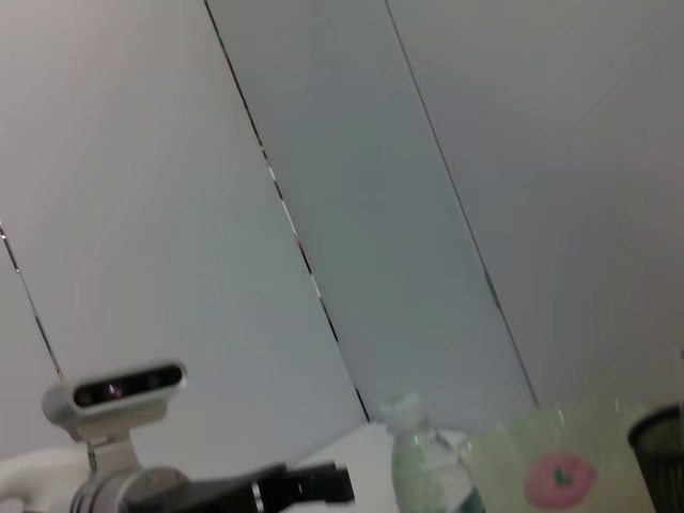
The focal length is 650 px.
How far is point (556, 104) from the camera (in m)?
0.582
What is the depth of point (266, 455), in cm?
99.6
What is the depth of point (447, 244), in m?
0.769
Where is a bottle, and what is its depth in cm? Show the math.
Location: (422, 468)
Edges: (392, 472), (454, 449)
Apparent span = sqrt((454 - 392)**2 + (472 - 449)**2) = 66 px
Actual span ~ 4.9 cm
Depth = focal length * actual span / apparent span = 650 * 4.9 / 66 = 48.3 cm
